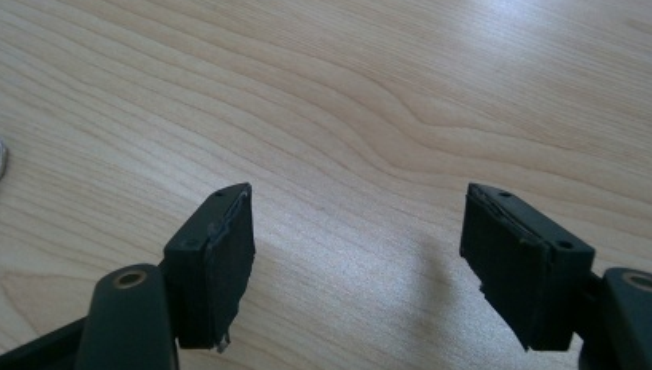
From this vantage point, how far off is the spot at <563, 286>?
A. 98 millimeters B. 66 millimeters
B.
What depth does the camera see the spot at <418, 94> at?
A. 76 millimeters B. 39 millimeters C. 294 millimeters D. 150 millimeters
D.
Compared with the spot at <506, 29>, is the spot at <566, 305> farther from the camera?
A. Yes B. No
B.
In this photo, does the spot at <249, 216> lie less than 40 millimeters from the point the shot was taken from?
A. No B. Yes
A.
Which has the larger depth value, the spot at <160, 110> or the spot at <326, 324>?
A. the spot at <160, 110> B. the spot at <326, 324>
A.
